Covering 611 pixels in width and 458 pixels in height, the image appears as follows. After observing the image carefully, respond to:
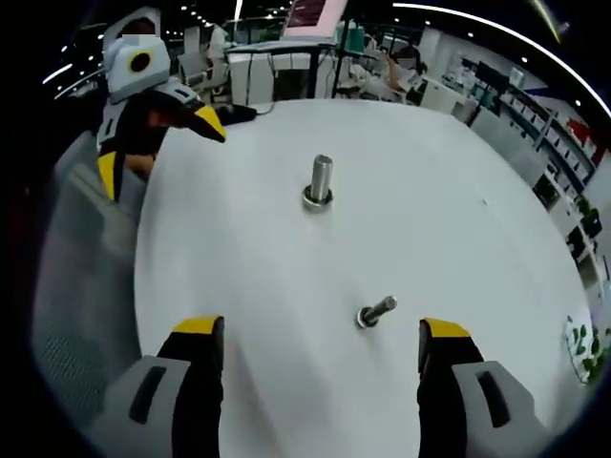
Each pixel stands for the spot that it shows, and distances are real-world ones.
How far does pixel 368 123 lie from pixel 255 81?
160.7cm

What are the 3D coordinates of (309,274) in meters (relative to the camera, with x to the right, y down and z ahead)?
(-0.003, 0.040, 0.193)

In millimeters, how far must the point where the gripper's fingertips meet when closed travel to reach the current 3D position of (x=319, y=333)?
43

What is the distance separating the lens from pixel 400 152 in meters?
0.352

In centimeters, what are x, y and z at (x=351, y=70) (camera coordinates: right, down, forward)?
(40.6, -168.8, 157.1)

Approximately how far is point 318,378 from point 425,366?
101mm

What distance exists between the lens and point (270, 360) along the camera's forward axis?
143mm

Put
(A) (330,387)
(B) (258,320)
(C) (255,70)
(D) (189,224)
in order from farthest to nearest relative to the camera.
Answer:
(C) (255,70) > (D) (189,224) > (B) (258,320) > (A) (330,387)

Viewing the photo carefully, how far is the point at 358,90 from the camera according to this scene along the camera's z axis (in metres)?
1.643

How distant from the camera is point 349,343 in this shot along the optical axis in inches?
6.15

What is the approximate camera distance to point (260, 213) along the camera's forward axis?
23.2 centimetres

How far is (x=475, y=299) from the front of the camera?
0.601ft

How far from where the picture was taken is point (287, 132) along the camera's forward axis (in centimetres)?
35.2

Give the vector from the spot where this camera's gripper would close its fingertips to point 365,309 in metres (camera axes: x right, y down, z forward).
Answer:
(0.042, 0.006, 0.040)

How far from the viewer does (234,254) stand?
198mm

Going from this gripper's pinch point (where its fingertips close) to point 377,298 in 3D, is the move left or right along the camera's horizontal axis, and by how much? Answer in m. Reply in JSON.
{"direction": "right", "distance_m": 0.059}

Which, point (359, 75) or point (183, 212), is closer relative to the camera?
point (183, 212)

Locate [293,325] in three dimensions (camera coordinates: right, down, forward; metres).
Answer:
(-0.016, 0.081, 0.163)

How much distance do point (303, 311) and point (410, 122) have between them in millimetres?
575

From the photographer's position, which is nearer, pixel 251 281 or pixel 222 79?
pixel 251 281

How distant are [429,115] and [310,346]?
2.633ft

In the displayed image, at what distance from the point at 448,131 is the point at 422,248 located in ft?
1.873

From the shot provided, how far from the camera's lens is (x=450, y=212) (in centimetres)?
26.6

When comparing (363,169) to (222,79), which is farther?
(222,79)

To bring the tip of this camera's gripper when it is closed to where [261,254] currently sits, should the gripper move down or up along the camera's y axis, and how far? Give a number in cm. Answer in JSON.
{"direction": "up", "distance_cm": 4.0}

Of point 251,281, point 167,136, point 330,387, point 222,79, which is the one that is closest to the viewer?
point 330,387

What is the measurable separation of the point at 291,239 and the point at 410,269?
136 millimetres
